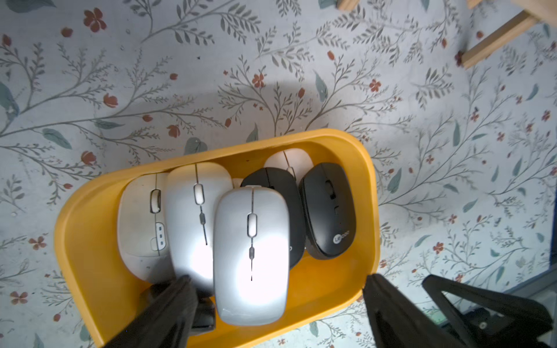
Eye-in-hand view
Query: Numbering the items starting from the image's left edge, which gets number 1, the white mouse at pixel (x=142, y=231) or the black mouse at pixel (x=327, y=202)?
Result: the white mouse
Query: Seen from the camera, which direction should I sweep my arm to get from the black mouse at pixel (x=327, y=202) over to the white mouse at pixel (x=142, y=231): right or left?
Result: left
